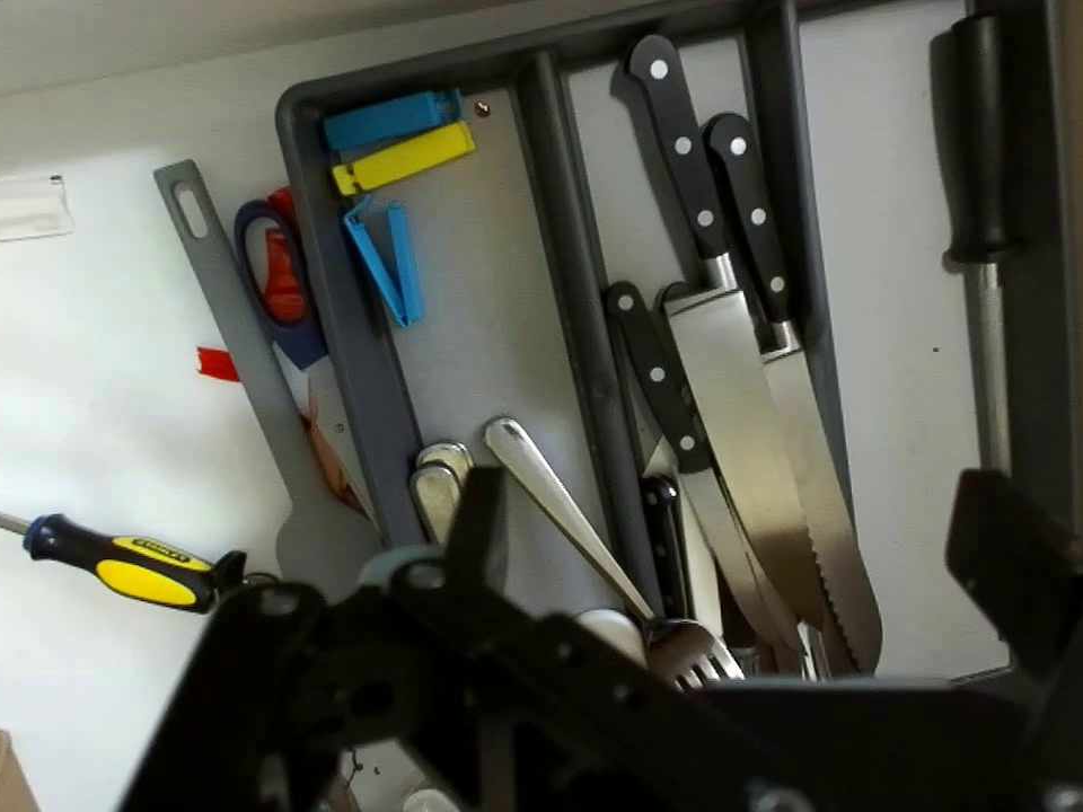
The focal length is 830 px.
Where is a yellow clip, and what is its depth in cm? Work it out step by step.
Pixel: (405, 159)
Edge pixels: (336, 184), (469, 135)
Size in pixels = sqrt((469 - 336)**2 + (184 - 135)**2) = 142 px
True size ~ 6.4 cm
Distance from the camera = focal length * true size / size in pixels = 830 * 6.4 / 142 = 37.4 cm
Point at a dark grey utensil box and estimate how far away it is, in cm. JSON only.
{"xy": [563, 227], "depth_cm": 37.8}
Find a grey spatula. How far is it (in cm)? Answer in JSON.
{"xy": [230, 328], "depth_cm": 39.2}
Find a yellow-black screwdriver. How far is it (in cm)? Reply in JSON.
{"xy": [147, 570], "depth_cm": 41.3}
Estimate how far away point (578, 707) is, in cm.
8.3
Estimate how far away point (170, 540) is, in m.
0.436
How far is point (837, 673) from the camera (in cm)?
46.5
